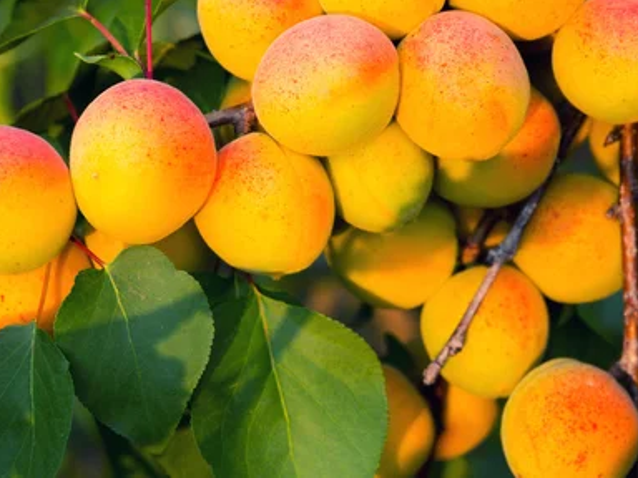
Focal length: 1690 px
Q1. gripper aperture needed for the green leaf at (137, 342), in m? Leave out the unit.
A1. 0.045

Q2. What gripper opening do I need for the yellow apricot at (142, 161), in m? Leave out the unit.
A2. 0.041

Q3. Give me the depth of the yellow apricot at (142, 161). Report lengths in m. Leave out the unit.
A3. 0.482

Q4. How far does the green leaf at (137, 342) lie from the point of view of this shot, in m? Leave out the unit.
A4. 0.499

